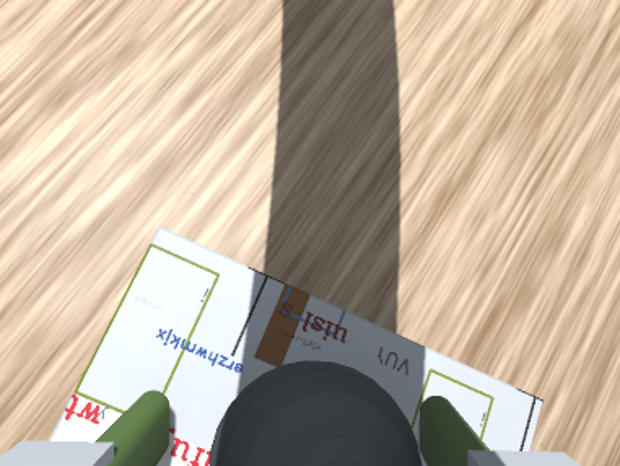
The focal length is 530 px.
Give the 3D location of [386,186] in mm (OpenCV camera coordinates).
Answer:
(38, -23, 264)

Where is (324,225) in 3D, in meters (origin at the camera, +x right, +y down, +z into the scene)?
(0.007, -0.004, 0.253)

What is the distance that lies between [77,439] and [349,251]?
0.462ft

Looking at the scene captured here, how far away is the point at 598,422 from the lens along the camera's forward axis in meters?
0.26

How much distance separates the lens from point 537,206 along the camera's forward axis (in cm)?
28.0

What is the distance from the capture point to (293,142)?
25.9 centimetres

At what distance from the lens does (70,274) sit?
224 mm

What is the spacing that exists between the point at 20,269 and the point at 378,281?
15.8 cm

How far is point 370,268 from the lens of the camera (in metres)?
0.25

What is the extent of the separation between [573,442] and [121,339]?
215mm

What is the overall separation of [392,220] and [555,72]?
0.14 meters

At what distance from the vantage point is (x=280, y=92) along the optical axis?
263 mm

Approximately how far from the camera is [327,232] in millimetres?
252

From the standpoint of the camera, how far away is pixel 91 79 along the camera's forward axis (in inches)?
9.62
